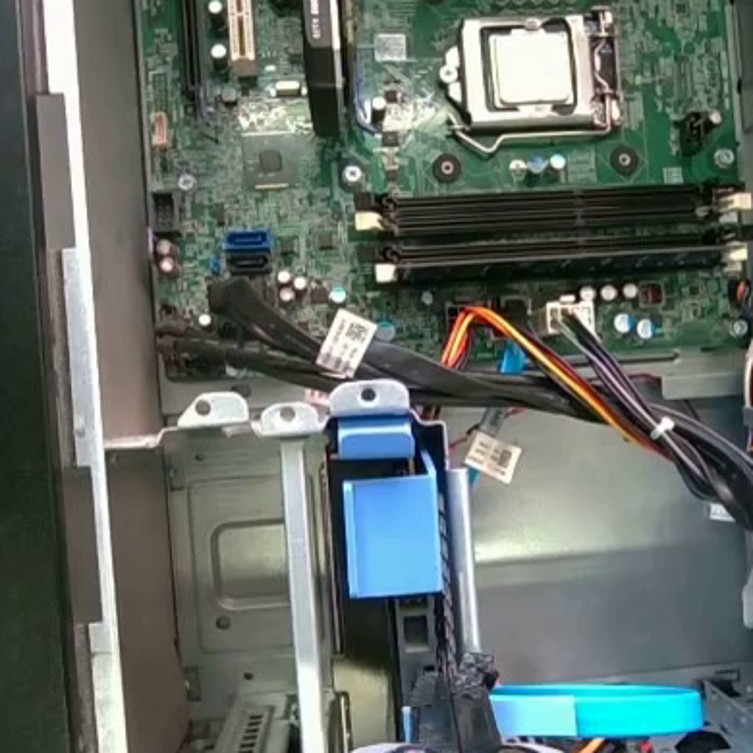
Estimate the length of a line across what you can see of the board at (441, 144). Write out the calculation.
Actual size ≈ 24.4 cm
Opposite edges: (149, 149), (736, 139)
Size in pixels = √((736 - 149)² + (149 - 139)²) = 587 px
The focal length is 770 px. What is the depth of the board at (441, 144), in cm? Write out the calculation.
Depth = focal length · actual size / size in pixels = 770 · 24.4 / 587 = 32.0 cm
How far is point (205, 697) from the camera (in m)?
0.313
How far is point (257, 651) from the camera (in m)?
0.317
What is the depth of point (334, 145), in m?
0.309
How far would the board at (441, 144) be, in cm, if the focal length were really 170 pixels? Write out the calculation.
Depth = focal length · actual size / size in pixels = 170 · 24.4 / 587 = 7.1 cm
